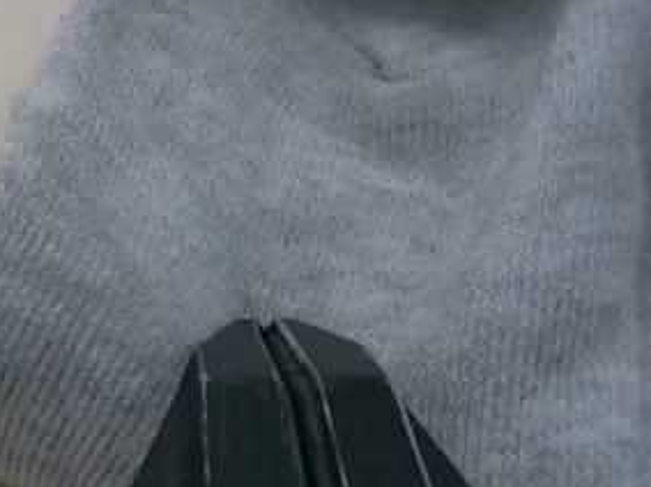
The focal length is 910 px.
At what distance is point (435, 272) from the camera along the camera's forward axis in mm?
113

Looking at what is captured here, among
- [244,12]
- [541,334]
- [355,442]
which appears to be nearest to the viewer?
[355,442]

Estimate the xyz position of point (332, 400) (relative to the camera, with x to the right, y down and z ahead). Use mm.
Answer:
(0, 13, 73)

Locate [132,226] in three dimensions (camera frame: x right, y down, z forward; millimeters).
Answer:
(-22, -2, 101)

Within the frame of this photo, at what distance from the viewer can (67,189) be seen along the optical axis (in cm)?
9.7

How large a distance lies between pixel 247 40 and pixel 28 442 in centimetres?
7.0

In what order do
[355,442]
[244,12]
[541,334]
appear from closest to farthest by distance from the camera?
[355,442]
[541,334]
[244,12]

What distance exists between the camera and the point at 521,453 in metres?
0.091

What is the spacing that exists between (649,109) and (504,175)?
0.019m

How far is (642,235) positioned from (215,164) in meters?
0.052

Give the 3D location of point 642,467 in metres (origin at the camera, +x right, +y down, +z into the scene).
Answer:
(0.031, 0.023, 0.096)

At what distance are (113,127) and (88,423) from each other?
0.038 m

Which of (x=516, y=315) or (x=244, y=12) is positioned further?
(x=244, y=12)

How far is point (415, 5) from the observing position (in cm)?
14.6

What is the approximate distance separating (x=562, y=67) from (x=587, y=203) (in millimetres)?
22

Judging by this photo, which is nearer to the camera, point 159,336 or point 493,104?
point 159,336

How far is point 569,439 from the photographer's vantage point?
92mm

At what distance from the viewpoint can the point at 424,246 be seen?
11.9 centimetres

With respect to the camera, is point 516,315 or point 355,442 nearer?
point 355,442

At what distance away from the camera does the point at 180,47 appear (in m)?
0.125

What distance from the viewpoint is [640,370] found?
10.1cm

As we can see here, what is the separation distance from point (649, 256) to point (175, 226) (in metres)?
0.056

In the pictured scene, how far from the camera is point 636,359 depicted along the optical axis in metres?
0.100
